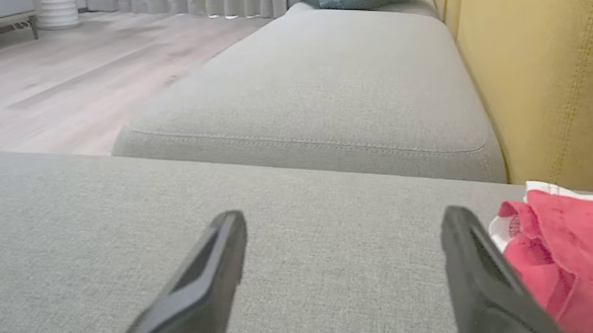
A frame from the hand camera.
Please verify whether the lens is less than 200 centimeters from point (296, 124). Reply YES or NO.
YES
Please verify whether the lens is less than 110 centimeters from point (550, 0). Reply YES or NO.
YES
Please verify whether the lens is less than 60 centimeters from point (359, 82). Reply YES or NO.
NO
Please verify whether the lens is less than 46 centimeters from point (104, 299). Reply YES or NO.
YES
